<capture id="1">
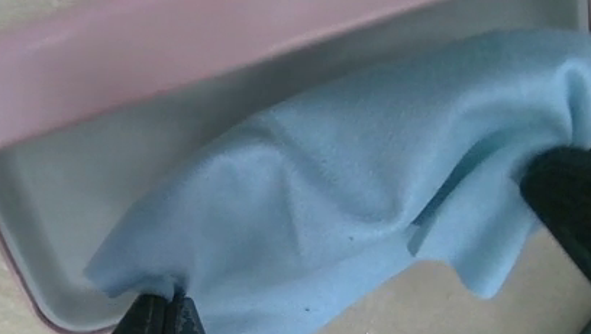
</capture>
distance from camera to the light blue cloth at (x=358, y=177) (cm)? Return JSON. {"value_cm": 13.8}
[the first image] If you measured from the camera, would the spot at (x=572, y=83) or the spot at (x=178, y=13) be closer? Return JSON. {"value": "spot at (x=178, y=13)"}
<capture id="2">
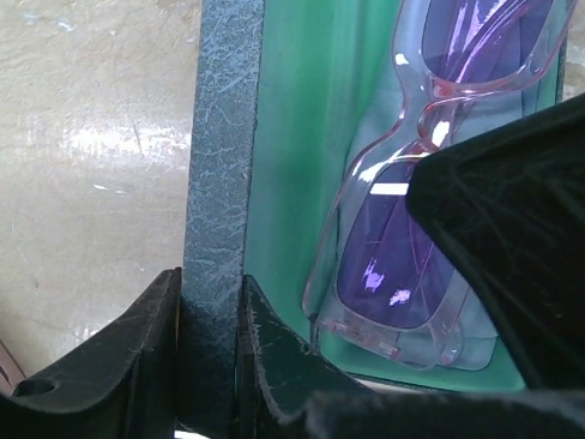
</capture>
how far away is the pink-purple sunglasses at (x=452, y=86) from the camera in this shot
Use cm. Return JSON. {"value_cm": 15.5}
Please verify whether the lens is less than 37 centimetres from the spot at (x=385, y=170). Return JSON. {"value": true}
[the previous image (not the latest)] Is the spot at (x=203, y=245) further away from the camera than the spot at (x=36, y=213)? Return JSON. {"value": false}
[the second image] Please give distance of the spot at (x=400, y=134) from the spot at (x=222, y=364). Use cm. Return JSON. {"value_cm": 8.6}
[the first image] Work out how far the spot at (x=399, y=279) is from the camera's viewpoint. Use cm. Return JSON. {"value_cm": 20.4}
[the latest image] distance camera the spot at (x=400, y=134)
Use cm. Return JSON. {"value_cm": 15.7}
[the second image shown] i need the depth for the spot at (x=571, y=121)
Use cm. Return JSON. {"value_cm": 7.7}
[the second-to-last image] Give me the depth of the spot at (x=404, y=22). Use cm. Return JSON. {"value_cm": 17.6}
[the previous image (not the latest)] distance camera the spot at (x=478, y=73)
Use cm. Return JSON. {"value_cm": 12.7}
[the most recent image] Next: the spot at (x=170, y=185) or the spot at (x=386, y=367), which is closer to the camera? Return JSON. {"value": "spot at (x=386, y=367)"}
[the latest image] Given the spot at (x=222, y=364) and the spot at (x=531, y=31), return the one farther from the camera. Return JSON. {"value": "spot at (x=531, y=31)"}
